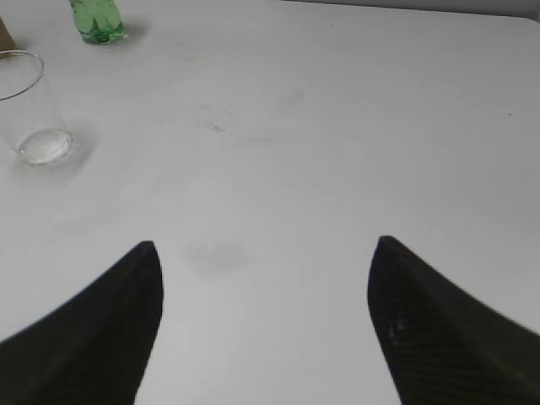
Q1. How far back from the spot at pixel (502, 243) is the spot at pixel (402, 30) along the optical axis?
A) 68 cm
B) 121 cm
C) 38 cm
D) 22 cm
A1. D) 22 cm

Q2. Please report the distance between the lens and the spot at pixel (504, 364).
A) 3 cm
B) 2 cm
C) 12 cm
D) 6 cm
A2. D) 6 cm

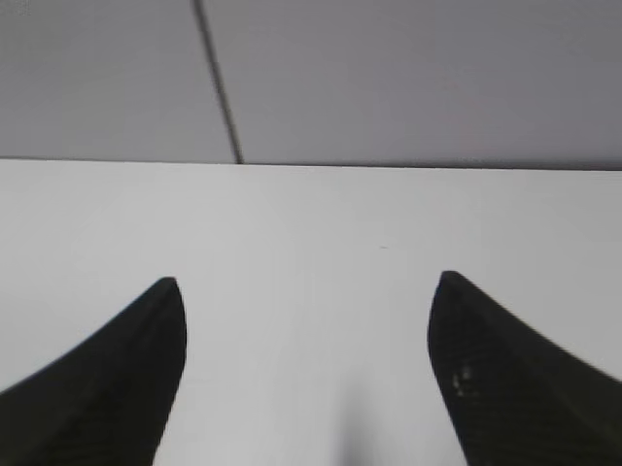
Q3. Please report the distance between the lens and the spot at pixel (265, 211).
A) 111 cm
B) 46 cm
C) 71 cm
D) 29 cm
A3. D) 29 cm

